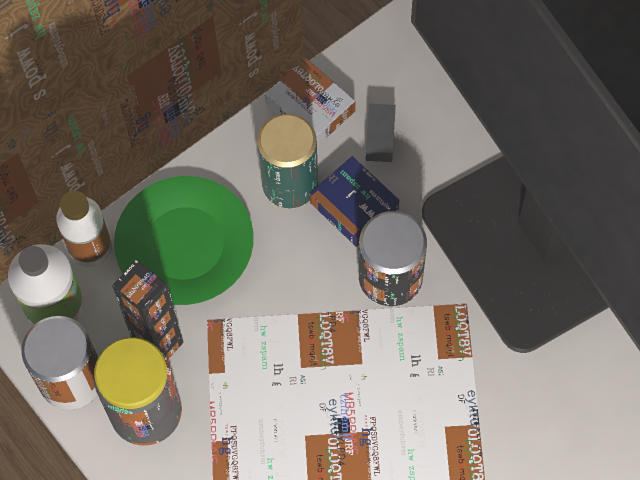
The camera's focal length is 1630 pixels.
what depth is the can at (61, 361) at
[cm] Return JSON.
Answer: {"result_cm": 172}
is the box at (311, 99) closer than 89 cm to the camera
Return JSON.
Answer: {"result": false}
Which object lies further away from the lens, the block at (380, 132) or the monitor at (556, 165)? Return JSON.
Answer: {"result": "block"}
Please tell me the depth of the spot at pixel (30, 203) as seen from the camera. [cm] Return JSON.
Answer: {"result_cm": 256}
